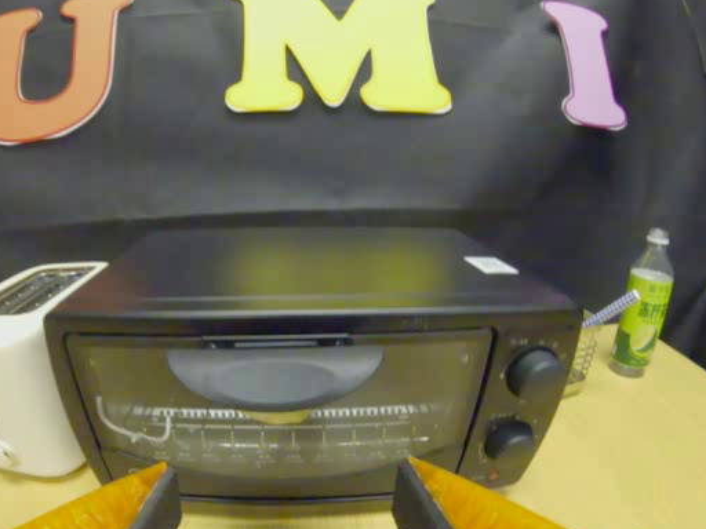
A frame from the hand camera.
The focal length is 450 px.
Of the two, the surface at 646,496 and the handle at 276,343, the one nearest the camera is the handle at 276,343.
As far as I can tell, the surface at 40,95 is 54 cm from the camera.
The z-distance from the camera to the surface at 182,422 is 24 cm.
Along the viewing axis, the surface at 94,171 lies beyond the surface at 145,346 by 36 cm.
